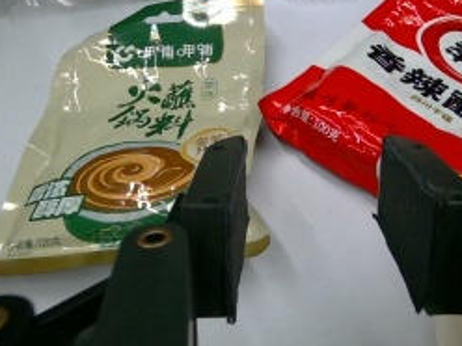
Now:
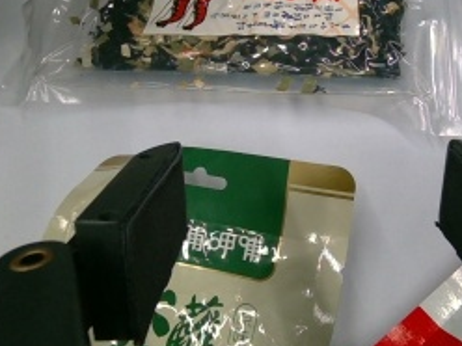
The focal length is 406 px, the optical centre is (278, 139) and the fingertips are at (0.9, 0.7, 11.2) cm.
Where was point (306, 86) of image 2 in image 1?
out of view
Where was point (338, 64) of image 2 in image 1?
out of view
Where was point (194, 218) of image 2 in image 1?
[165, 42]
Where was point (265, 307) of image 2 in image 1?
[221, 75]
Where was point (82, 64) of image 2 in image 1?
out of view
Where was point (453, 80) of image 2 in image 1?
out of view
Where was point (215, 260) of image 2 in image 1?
[183, 61]
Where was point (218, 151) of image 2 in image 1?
[175, 1]
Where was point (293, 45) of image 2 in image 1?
out of view
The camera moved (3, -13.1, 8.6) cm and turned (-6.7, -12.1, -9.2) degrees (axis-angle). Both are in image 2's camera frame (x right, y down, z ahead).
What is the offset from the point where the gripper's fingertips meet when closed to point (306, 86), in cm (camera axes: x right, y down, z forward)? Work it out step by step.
Same point in image 1: out of view, so can't triangulate
Depth ≈ 20.2 cm
Right of the camera = (x - centre x) × depth / focal length = (306 - 278) × 20.2 / 406 = 1.4 cm
Down from the camera = (y - centre y) × depth / focal length = (86 - 139) × 20.2 / 406 = -2.6 cm
From the fingertips = (right, down, depth) - fingertips = (1.4, -2.6, 20.2) - (0.9, 0.7, 11.2) = (0.5, -3.3, 9.0) cm
If I closed now, would that point be between the fingertips? no
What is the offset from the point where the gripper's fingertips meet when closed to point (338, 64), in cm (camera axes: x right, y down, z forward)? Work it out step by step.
Same point in image 1: out of view, so can't triangulate
Depth ≈ 20.9 cm
Right of the camera = (x - centre x) × depth / focal length = (338 - 278) × 20.9 / 406 = 3.1 cm
Down from the camera = (y - centre y) × depth / focal length = (64 - 139) × 20.9 / 406 = -3.9 cm
From the fingertips = (right, down, depth) - fingertips = (3.1, -3.9, 20.9) - (0.9, 0.7, 11.2) = (2.2, -4.6, 9.7) cm
If I closed now, would that point be between the fingertips? no
